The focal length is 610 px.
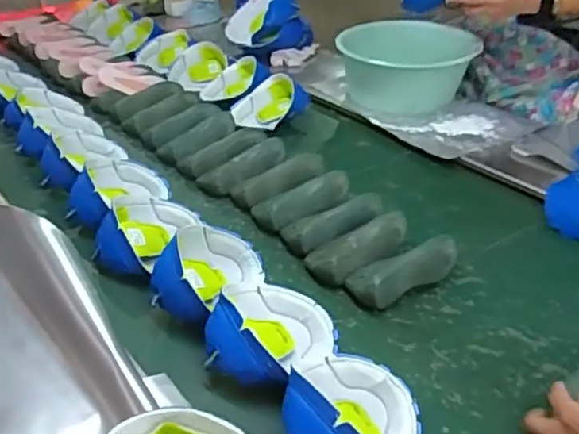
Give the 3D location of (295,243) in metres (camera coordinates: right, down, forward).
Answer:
(0.002, 0.048, 1.013)

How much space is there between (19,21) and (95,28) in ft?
0.826

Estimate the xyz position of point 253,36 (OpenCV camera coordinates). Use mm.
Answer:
(-113, -494, 1747)

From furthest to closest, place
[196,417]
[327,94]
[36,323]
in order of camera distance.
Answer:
[327,94]
[36,323]
[196,417]

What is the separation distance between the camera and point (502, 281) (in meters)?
1.003

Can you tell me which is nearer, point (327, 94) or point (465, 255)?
point (465, 255)

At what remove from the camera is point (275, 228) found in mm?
1071

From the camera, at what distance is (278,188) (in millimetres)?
1133

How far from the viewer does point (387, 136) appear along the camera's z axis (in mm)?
1405

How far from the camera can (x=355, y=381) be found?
73.4 cm

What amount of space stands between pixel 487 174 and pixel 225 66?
0.775m

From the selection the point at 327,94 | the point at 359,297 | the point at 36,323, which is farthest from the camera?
the point at 327,94

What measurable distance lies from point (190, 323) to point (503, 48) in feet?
3.446

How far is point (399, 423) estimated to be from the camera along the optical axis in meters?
0.710

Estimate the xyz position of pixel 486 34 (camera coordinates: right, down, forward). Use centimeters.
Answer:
(44.1, -41.5, 154.6)

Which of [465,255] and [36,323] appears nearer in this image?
[36,323]

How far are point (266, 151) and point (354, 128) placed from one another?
0.338 m

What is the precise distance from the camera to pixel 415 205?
1.160 m

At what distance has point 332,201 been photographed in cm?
109.3

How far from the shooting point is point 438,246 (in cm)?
94.3

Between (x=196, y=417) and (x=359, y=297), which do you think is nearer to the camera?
(x=196, y=417)

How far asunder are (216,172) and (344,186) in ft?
0.806

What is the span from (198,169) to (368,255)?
41.3cm
